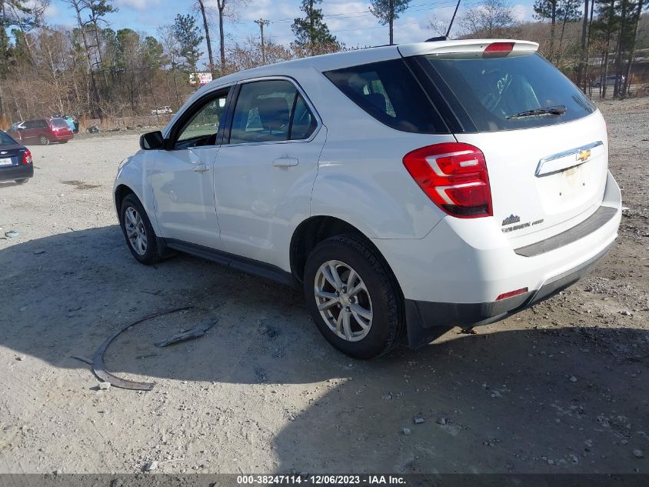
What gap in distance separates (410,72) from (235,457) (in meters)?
2.29

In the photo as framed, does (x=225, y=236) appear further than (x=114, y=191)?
No

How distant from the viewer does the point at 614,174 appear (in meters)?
8.69

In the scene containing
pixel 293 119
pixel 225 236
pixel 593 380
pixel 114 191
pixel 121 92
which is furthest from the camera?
pixel 121 92

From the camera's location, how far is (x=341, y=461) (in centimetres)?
271

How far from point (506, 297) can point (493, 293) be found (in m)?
0.10

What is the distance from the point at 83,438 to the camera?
305 cm

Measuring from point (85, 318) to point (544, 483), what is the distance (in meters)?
3.76

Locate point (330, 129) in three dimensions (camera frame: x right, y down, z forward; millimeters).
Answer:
(37, -720, 3461)

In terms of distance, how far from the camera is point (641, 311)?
397 cm

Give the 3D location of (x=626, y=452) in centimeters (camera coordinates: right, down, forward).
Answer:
(144, 99, 260)

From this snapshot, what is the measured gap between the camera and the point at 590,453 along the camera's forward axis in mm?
2616

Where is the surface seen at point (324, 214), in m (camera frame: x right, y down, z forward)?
(0.00, -0.18, 3.46)

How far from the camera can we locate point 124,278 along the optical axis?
563 cm

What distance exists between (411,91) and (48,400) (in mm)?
2930

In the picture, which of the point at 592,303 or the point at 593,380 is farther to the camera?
the point at 592,303

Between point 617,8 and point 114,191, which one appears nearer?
point 114,191

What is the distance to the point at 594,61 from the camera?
1756 inches

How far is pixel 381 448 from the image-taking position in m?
2.78

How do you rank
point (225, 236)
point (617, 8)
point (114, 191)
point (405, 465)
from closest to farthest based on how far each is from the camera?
point (405, 465)
point (225, 236)
point (114, 191)
point (617, 8)

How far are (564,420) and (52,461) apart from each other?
270cm

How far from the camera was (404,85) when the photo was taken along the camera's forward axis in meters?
3.12

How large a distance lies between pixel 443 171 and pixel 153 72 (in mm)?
60675
